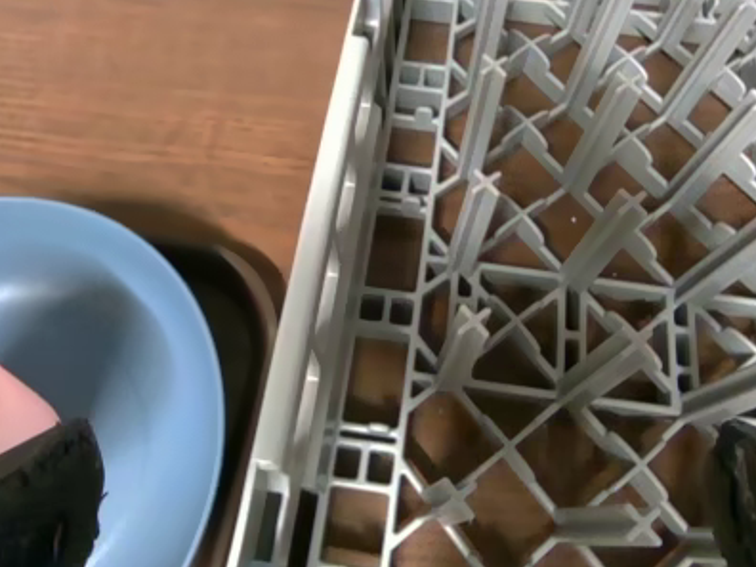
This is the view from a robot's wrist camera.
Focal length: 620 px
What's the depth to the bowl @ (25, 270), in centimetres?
27.8 cm, roughly.
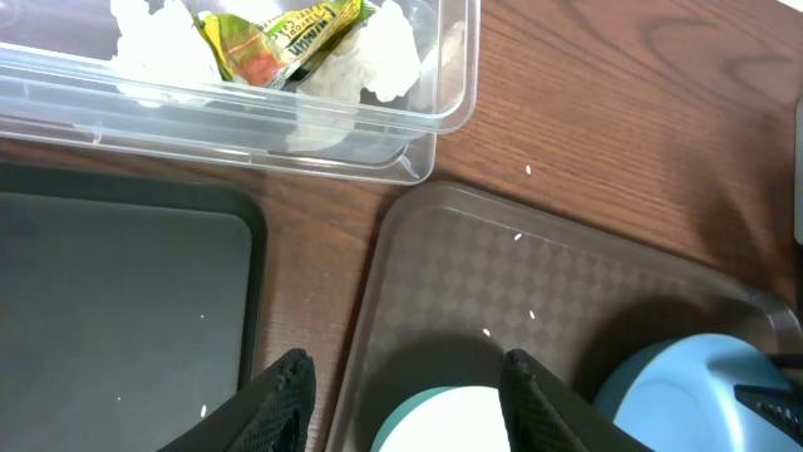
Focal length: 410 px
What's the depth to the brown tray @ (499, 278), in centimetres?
29.7 cm, roughly.
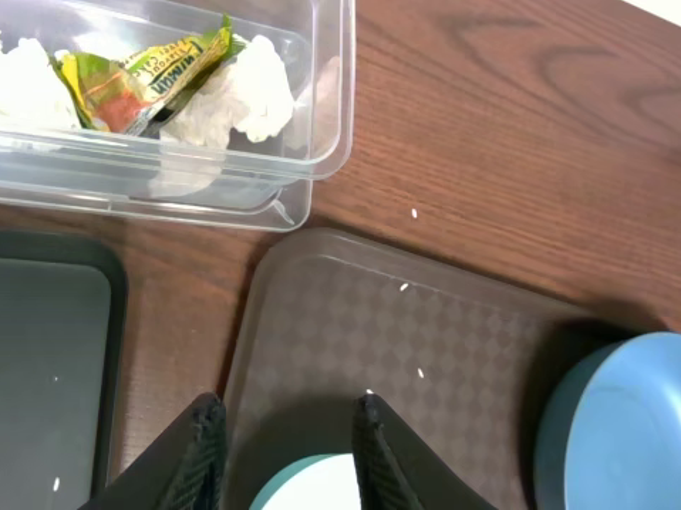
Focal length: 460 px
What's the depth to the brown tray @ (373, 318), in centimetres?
30.5 cm, roughly.
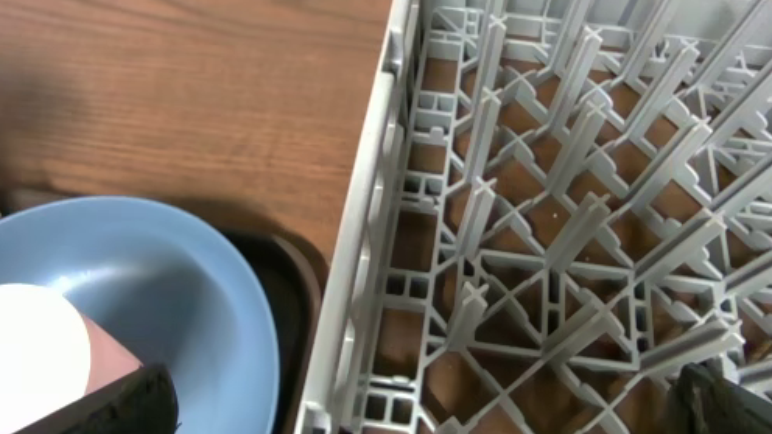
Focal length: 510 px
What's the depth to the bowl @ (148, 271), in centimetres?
29.2 cm, roughly.
